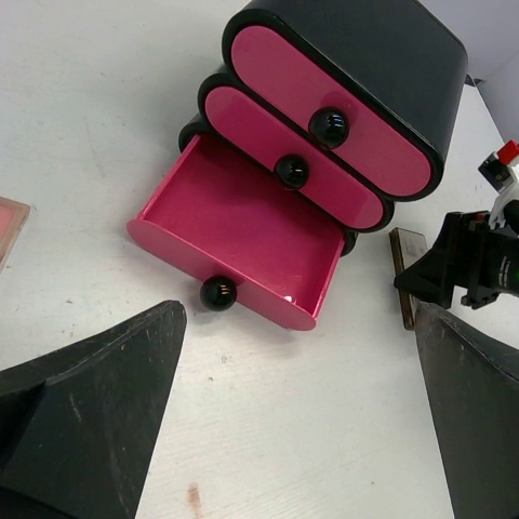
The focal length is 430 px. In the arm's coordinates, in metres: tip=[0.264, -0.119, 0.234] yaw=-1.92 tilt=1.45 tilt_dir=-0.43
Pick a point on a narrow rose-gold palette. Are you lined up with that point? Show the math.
Narrow rose-gold palette: pixel (0, 216)
Going straight down, the gripper lands at: (150, 419)
Offset right in the image ≈ -0.135 m
Offset up in the image ≈ 0.125 m
Image right, in the arm's axes = (cos(yaw), sin(yaw)) = (cos(-1.92), sin(-1.92)) = (-0.342, -0.940)
Image up, in the arm's axes = (-sin(yaw), cos(yaw)) = (0.940, -0.342)
Move = offset right * image right + offset up * image up = -0.135 * (-0.342, -0.940) + 0.125 * (0.940, -0.342) = (0.164, 0.084) m
New position = tip + move = (0.264, -0.119) + (0.164, 0.084) = (0.428, -0.035) m
Length of the move = sqrt(0.164^2 + 0.084^2) = 0.184 m
Lined up (within 0.02 m)? 0.184 >= 0.02, so no
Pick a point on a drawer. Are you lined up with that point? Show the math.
Drawer: pixel (236, 116)
Going straight down, the gripper lands at: (150, 419)
Offset right in the image ≈ 0.000 m
Offset up in the image ≈ 0.219 m
Image right, in the arm's axes = (cos(yaw), sin(yaw)) = (cos(-1.92), sin(-1.92)) = (-0.342, -0.940)
Image up, in the arm's axes = (-sin(yaw), cos(yaw)) = (0.940, -0.342)
Move = offset right * image right + offset up * image up = 0.000 * (-0.342, -0.940) + 0.219 * (0.940, -0.342) = (0.206, -0.075) m
New position = tip + move = (0.264, -0.119) + (0.206, -0.075) = (0.470, -0.194) m
Length of the move = sqrt(0.206^2 + (-0.075)^2) = 0.219 m
Lined up (within 0.02 m)? 0.219 >= 0.02, so no
